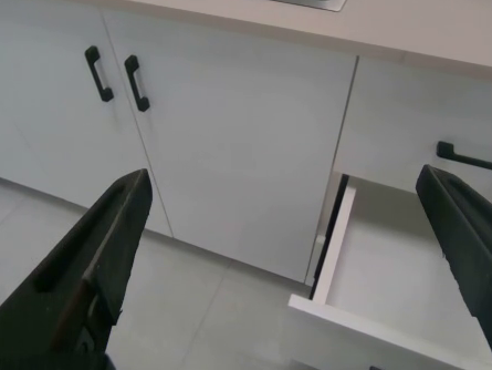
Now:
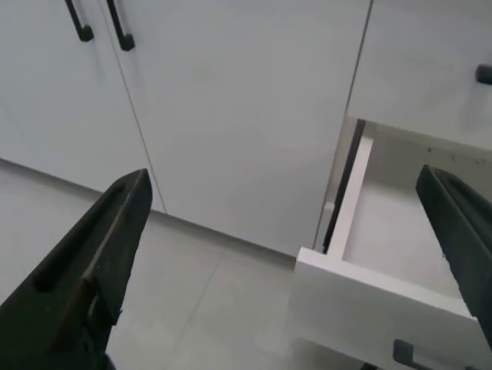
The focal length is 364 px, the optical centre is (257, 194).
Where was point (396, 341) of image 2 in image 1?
[371, 367]
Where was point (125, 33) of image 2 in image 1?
[141, 96]
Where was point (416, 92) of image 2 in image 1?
[390, 157]
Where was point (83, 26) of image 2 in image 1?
[104, 88]
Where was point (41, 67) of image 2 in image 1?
[63, 115]
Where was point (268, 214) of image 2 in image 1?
[265, 242]
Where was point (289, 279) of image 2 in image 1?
[285, 297]
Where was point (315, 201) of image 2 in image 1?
[308, 233]
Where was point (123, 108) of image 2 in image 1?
[137, 152]
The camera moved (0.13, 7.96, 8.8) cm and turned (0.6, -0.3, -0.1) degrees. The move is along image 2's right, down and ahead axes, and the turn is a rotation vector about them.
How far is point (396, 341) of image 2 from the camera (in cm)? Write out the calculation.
In image 1: (371, 367)
Lens distortion: small
Without the rotation = (371, 367) rotated by (-0.6, 0.3, 0.1) degrees = (373, 372)
Disparity in y = 372 − 341 = 31 px
Pixels from centre = 372 − 194 = 178 px
Depth = (focal length × move down − pixels from centre × move ahead) ÷ disparity = (364 × 7.96 − 178 × 8.8) ÷ 31 = (2897.44 − 1566.4) ÷ 31 = 1331.04 ÷ 31 = 42.9 cm
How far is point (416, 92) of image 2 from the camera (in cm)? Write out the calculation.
In image 1: (390, 157)
Lens distortion: small
Without the rotation = (390, 157) rotated by (-0.6, 0.3, 0.1) degrees = (392, 161)
Disparity in y = 161 − 92 = 69 px
Pixels from centre = 161 − 194 = -33 px
Depth = (focal length × move down − pixels from centre × move ahead) ÷ disparity = (364 × 7.96 − (-33) × 8.8) ÷ 69 = (2897.44 − (-290.4)) ÷ 69 = 3187.84 ÷ 69 = 46.2 cm
